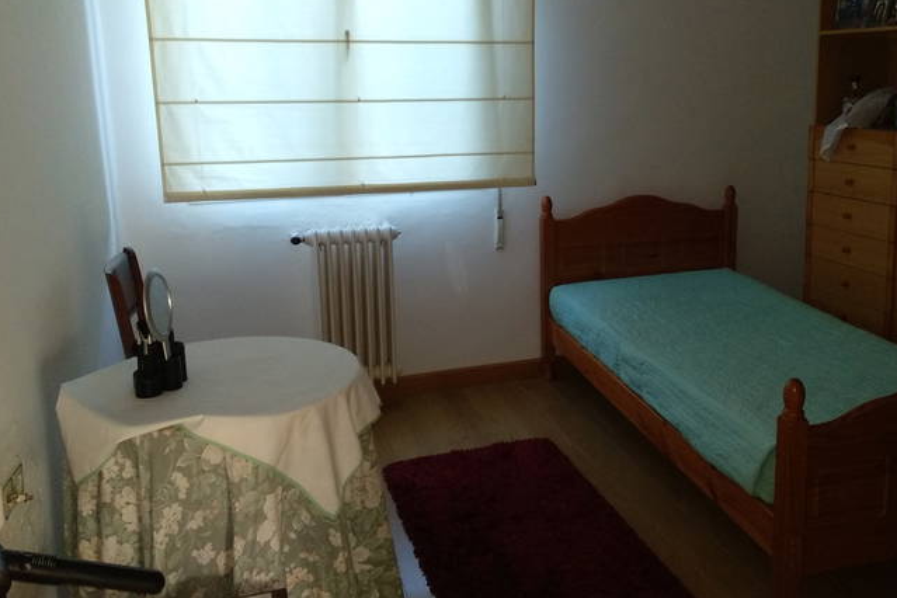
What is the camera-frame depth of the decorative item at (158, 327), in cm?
182.9
